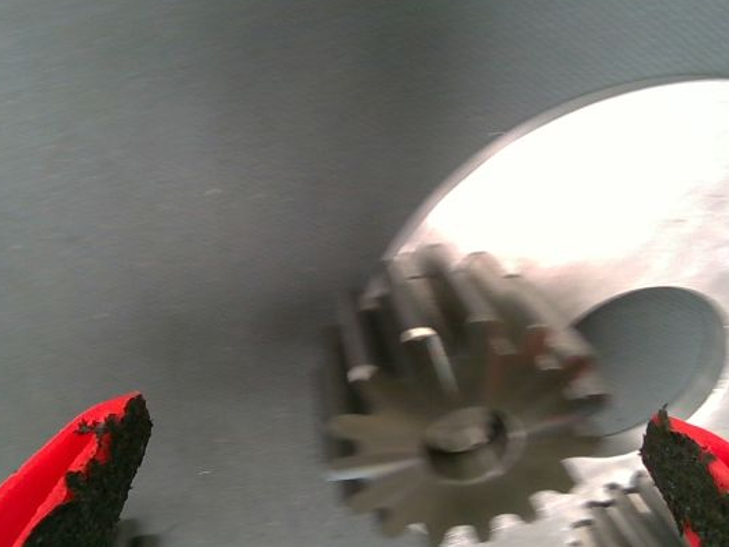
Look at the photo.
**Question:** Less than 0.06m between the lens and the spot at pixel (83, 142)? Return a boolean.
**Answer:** false

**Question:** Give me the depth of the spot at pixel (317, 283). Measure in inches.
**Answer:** about 4.4in

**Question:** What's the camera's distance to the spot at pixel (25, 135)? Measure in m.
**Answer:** about 0.093m

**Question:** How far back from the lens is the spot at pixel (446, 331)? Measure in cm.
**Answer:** about 8.7cm

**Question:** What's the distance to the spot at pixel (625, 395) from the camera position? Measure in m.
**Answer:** about 0.137m

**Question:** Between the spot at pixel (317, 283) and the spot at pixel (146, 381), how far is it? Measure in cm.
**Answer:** about 4.4cm

